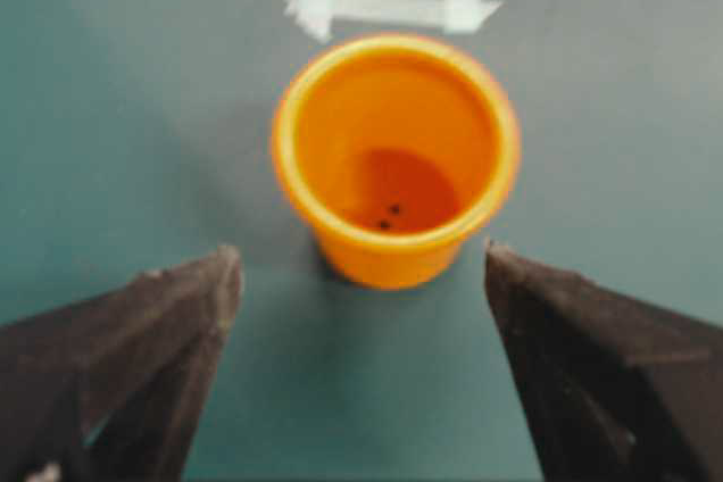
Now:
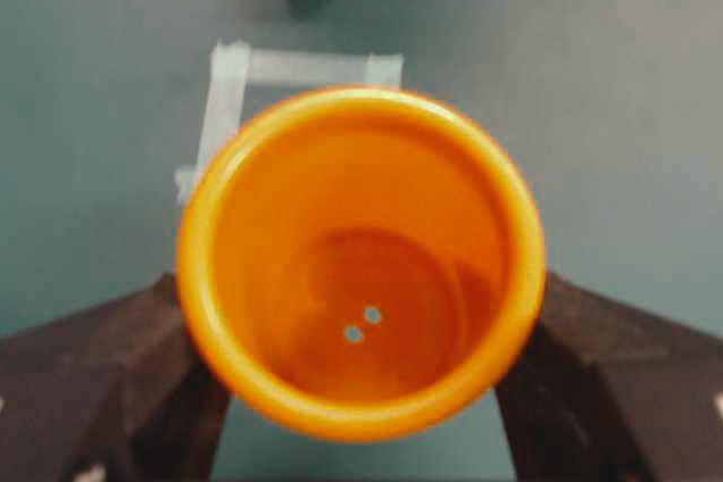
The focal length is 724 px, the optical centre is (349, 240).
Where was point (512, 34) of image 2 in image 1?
out of view
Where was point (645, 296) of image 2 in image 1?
[699, 102]
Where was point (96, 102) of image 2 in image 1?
out of view
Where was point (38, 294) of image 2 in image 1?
[184, 85]
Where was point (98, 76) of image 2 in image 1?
out of view
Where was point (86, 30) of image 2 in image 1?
out of view
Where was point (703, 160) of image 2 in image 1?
out of view
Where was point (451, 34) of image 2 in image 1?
out of view
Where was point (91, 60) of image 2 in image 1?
out of view
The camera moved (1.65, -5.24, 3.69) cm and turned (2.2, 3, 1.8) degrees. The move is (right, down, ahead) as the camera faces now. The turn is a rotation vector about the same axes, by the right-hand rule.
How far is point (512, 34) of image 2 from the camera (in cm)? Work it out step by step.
Same point in image 1: out of view, so can't triangulate
Estimated depth ≈ 22.8 cm
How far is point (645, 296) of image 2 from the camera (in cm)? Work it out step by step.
Same point in image 1: (699, 102)
Lens distortion: small
Without the rotation = (699, 102) rotated by (-2.2, -3, -1.8) degrees = (647, 123)
Shift in y = 123 − 296 = -173 px
Pixels from centre = 123 − 240 = -117 px
Depth = (focal length × move down − pixels from centre × move ahead) / shift = (724 × (-5.24) − (-117) × 3.69) / (-173) = (-3793.76 − (-431.73)) / (-173) = -3362.03 / (-173) = 19.4 cm
